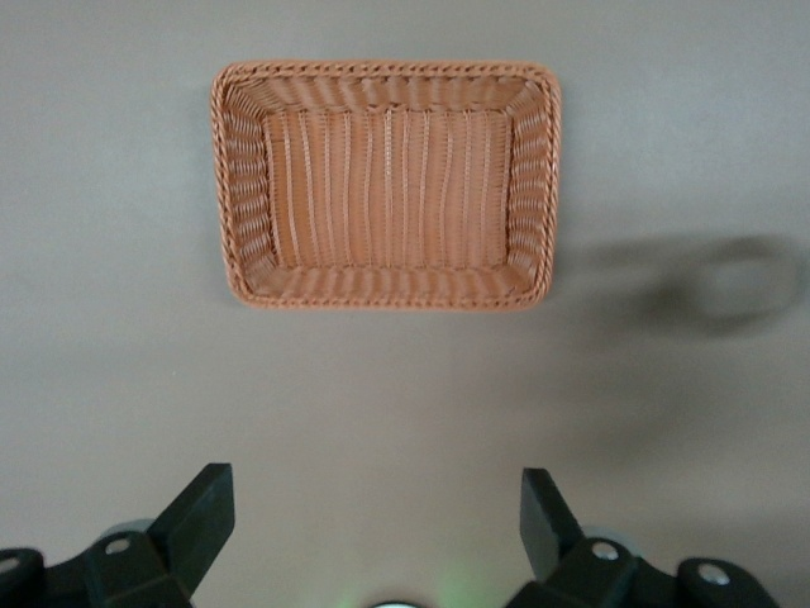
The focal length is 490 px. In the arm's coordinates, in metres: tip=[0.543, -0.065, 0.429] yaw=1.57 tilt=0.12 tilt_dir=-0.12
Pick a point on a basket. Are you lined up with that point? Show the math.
Basket: at (384, 184)
Going straight down, the gripper lands at: (404, 294)
Error right in the picture ≈ -0.021 m
Error up in the picture ≈ 0.119 m
Picture right, in the arm's axes = (cos(yaw), sin(yaw)) = (cos(1.57), sin(1.57)) = (0.001, 1.000)
Picture up, in the arm's axes = (-sin(yaw), cos(yaw)) = (-1.000, 0.001)
Move = error right × picture right + error up × picture up = -0.021 × (0.001, 1.000) + 0.119 × (-1.000, 0.001) = (-0.119, -0.021) m
Goal = tip + move = (0.543, -0.065) + (-0.119, -0.021) = (0.424, -0.086) m
Distance to move = √((-0.119)² + (-0.021)²) = 0.121 m
Lined up (within 0.02 m)? 0.121 ≥ 0.02, so no
